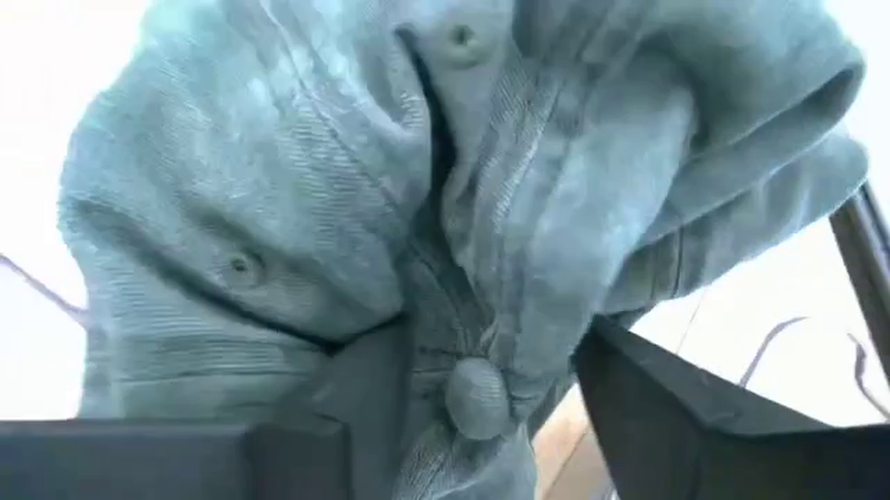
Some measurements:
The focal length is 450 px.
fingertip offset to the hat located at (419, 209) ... Left by 1.6 cm, up by 3.3 cm, back by 1.3 cm.
